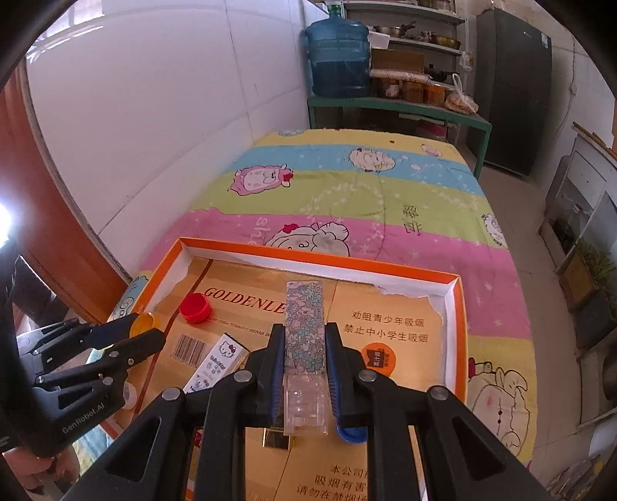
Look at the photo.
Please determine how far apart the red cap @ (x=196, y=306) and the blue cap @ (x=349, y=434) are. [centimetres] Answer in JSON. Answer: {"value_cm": 17.4}
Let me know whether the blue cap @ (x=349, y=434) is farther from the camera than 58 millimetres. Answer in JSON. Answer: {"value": true}
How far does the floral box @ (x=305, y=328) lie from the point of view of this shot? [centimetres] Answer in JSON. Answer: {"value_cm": 11.4}
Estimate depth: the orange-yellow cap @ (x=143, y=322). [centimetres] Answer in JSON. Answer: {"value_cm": 16.0}
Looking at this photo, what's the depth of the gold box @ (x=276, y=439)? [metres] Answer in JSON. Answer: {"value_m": 0.128}
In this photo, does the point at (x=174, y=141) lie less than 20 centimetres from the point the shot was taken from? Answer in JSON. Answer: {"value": false}
